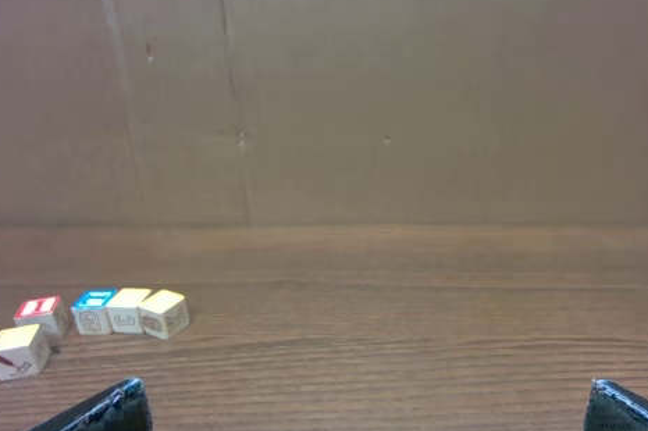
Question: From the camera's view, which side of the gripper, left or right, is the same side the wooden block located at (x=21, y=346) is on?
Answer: left

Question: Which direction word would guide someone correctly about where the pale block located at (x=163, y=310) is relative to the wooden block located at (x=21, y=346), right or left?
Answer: right

